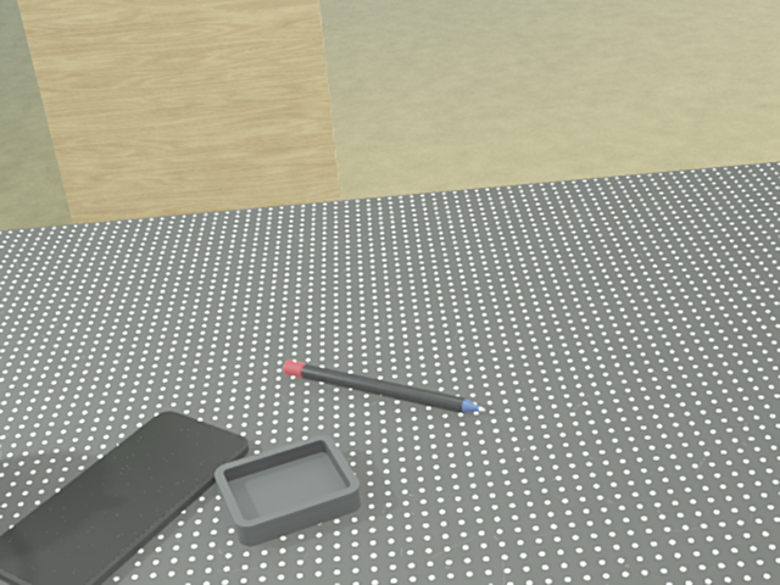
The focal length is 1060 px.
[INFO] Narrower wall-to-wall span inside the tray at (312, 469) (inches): 2in
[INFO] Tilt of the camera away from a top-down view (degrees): 60°
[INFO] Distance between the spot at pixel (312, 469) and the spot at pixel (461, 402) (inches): 4in
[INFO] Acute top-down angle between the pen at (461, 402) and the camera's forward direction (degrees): 62°
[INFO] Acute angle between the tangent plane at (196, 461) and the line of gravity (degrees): 90°
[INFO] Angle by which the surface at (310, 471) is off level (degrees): 0°
